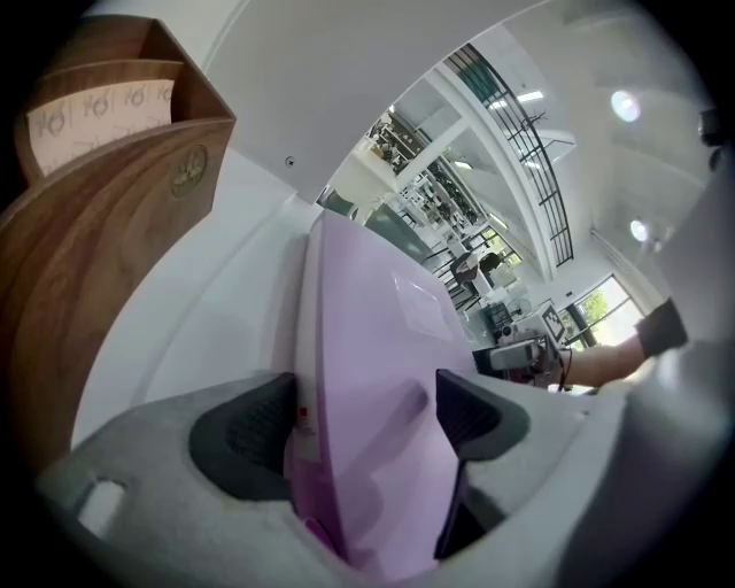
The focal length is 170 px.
Q1. Find the distance between point [401, 358] and the camera. Report lengths in mm.
A1. roughly 99 mm

Q2. Give the depth of point [267, 188] relative to the camera. Report lengths in mm.
A2. roughly 158 mm

Q3. How far from the camera would you say point [371, 301] is? Report lengths in mm.
A3. roughly 107 mm

Q4. Tell me how far into the scene point [269, 319] sits, measured from the camera. Report lengths in mm.
A4. roughly 102 mm

Q5. What's the camera's distance to point [345, 341]? Report lengths in mm.
A5. roughly 82 mm

Q6. What depth would a depth sensor at the camera report for point [457, 191]? Report lengths in mm.
A6. roughly 3158 mm

